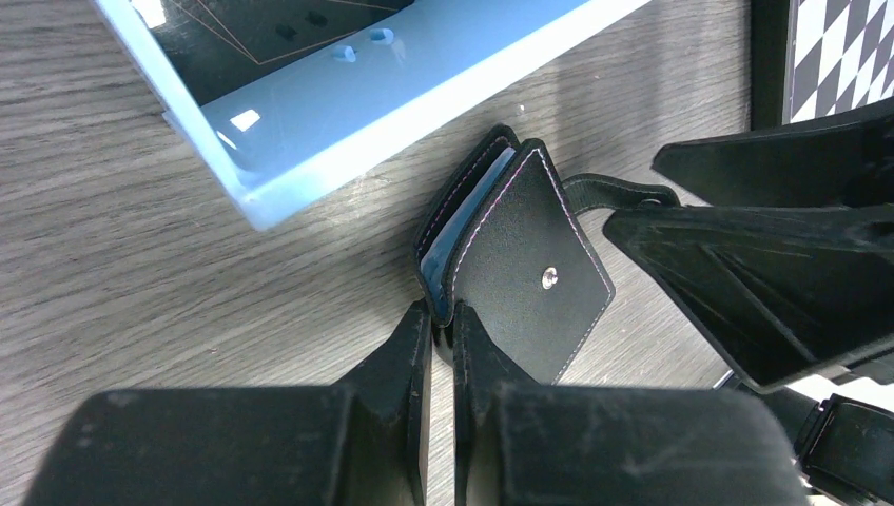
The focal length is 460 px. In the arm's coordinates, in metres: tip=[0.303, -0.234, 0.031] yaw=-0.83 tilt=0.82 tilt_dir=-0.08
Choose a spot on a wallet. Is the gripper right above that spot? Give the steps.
Wallet: pixel (504, 255)
Where the gripper would land: (409, 293)
Offset right in the picture ~ 0.025 m
Offset up in the picture ~ 0.015 m
Picture right, in the arm's axes = (cos(yaw), sin(yaw)) = (cos(-0.83), sin(-0.83)) = (0.675, -0.738)
Picture up, in the arm's axes = (-sin(yaw), cos(yaw)) = (0.738, 0.675)
Move = offset right * picture right + offset up * picture up = 0.025 * (0.675, -0.738) + 0.015 * (0.738, 0.675) = (0.028, -0.008) m
Target = tip + move = (0.303, -0.234) + (0.028, -0.008) = (0.331, -0.242) m
Length of the move = sqrt(0.028**2 + (-0.008)**2) = 0.029 m
Lined up (within 0.02 m)? 0.029 >= 0.02, so no
